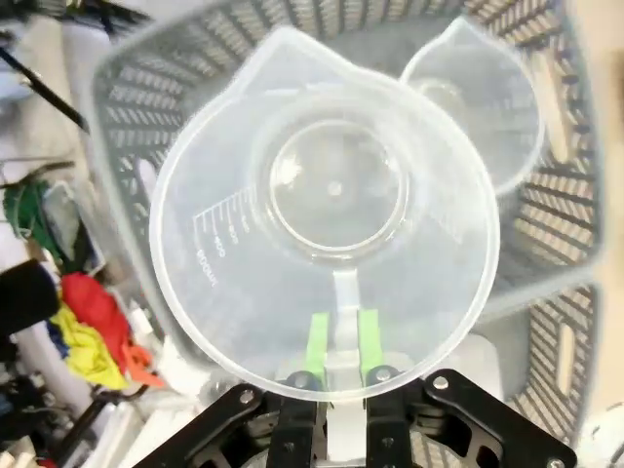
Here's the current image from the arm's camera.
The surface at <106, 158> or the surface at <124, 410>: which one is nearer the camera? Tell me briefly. Going with the surface at <106, 158>.
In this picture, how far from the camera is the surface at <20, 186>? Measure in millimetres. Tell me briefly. Approximately 1088 mm.
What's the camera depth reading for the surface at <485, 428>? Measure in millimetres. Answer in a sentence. It's 78 mm away.
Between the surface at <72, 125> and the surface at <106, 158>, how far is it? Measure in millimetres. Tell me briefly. ~1416 mm
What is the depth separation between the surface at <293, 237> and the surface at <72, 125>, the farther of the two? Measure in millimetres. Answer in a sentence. The surface at <72, 125> is 1010 mm farther back.
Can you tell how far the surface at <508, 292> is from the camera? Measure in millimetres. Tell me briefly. Maybe 196 mm.
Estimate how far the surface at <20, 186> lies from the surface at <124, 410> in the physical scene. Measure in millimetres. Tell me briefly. Just about 1194 mm.
